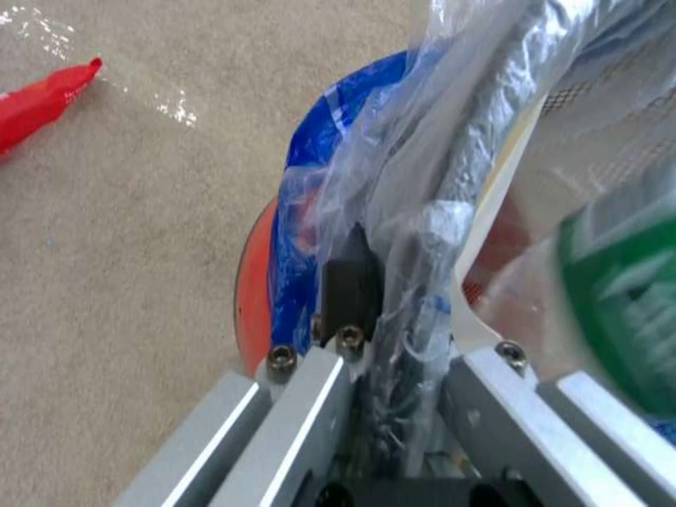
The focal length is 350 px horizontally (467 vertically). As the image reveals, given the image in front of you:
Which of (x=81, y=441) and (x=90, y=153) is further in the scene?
(x=90, y=153)

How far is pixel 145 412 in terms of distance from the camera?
1.190 feet

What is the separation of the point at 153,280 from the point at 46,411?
0.131 m

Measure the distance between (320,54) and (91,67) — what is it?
34.3cm

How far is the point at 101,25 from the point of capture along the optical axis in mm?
446

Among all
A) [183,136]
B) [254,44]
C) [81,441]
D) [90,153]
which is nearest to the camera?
[81,441]

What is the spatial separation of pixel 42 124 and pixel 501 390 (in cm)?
48.8

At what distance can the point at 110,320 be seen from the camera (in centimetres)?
36.8

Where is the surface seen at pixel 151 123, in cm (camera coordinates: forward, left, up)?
(44.0, 23.7, 12.2)

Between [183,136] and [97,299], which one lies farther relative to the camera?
[183,136]

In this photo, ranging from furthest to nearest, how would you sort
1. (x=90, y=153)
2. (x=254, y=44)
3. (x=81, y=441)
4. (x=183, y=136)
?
1. (x=254, y=44)
2. (x=183, y=136)
3. (x=90, y=153)
4. (x=81, y=441)

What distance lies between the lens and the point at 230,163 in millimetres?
473

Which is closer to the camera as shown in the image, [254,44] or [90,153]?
[90,153]

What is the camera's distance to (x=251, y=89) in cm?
51.8

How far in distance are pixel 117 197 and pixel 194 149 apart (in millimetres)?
103

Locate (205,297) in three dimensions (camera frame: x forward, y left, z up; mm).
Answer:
(416, 158, -42)

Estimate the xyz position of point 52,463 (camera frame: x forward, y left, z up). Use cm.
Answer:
(32.2, 26.7, -15.0)

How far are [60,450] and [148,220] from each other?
7.63 inches

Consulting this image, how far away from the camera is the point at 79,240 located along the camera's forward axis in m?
0.374

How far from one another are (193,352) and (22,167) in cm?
23.3

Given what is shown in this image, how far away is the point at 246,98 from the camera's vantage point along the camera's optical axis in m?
0.511

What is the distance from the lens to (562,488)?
2.40 inches

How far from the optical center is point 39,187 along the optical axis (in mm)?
370
